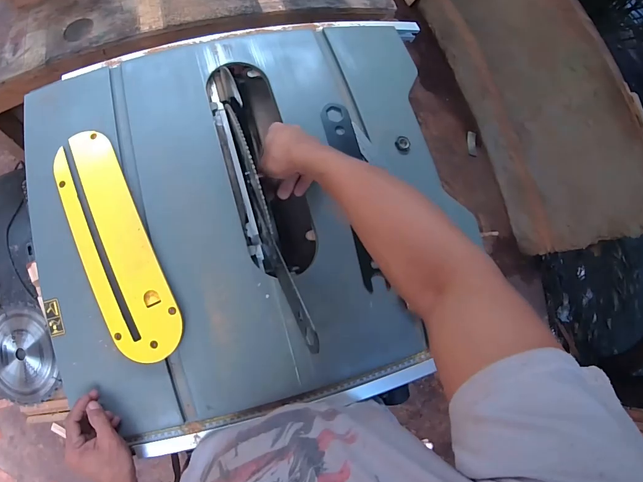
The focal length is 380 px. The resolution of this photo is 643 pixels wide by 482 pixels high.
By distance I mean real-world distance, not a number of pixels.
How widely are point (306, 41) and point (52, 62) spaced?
1.478 ft

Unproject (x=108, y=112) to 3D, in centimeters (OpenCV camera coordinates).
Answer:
(-30.9, -20.0, 48.2)

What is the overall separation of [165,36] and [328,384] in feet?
2.079

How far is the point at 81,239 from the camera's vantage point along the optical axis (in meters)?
0.422

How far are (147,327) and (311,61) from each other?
477mm

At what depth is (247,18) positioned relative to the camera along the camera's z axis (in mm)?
601

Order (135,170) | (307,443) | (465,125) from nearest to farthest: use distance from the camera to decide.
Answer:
(307,443), (135,170), (465,125)

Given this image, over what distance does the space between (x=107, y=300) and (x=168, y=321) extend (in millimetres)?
84

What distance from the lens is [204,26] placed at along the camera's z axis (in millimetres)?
581

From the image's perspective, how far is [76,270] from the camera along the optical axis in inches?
16.27

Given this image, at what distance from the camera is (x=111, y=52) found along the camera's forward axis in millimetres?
545

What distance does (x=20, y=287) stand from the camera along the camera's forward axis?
0.664m

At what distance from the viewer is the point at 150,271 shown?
0.436 m

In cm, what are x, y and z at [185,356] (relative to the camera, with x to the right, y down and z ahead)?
(-17.0, 14.6, 44.5)

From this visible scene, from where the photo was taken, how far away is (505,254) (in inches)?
65.85

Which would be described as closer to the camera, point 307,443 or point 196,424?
point 307,443

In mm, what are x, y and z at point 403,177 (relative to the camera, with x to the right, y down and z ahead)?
(126, -97, 565)

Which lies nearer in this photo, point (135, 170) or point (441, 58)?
point (135, 170)

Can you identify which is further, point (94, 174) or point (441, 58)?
point (441, 58)

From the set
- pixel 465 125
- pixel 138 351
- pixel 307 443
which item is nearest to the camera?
pixel 307 443

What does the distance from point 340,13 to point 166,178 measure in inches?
19.00

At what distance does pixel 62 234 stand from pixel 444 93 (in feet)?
5.799

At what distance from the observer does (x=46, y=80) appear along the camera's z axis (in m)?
0.507
